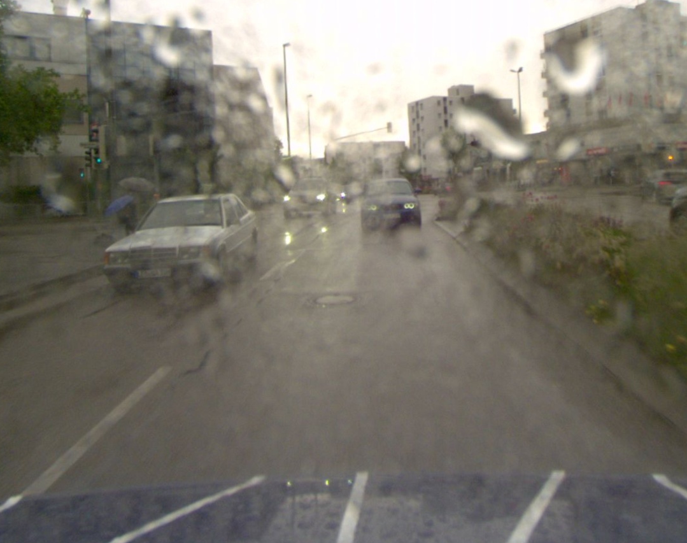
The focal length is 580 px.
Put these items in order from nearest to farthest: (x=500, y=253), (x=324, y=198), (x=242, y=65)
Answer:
(x=500, y=253) → (x=324, y=198) → (x=242, y=65)

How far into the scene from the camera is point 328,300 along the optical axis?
8011 mm

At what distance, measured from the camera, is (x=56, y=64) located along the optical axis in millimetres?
42435

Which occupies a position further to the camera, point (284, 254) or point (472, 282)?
point (284, 254)

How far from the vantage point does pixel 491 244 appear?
9162 mm

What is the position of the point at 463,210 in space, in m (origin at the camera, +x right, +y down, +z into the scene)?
(3.94, -2.04, 18.65)

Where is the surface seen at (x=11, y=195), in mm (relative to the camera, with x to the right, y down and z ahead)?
(-21038, -5012, 37487)

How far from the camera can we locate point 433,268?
10018 millimetres

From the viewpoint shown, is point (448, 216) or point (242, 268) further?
point (448, 216)

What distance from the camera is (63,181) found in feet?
127

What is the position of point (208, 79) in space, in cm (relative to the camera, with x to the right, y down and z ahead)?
(-1146, -1652, 4820)

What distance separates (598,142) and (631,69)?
44.8 feet

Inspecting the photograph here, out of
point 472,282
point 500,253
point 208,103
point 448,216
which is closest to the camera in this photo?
point 472,282

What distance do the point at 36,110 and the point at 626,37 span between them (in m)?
71.4

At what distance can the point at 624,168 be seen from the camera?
68769mm

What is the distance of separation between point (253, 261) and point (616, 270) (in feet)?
23.5

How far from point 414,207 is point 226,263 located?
29.8 ft

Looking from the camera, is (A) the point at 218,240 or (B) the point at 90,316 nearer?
(B) the point at 90,316

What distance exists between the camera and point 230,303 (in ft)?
26.5

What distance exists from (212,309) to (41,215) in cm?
3524

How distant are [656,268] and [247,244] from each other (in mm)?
7199

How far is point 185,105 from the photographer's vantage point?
156ft

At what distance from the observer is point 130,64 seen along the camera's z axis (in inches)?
1781
